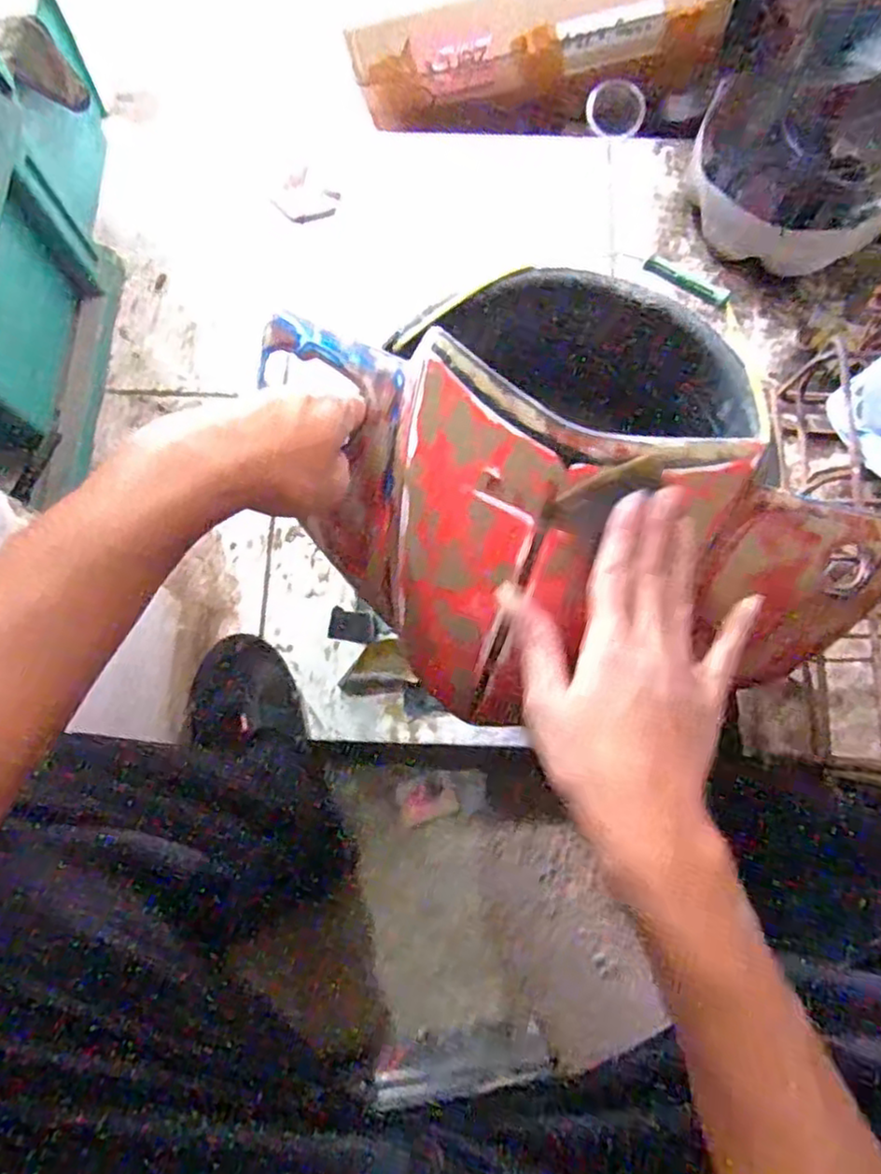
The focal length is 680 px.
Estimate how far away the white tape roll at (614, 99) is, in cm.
89.2
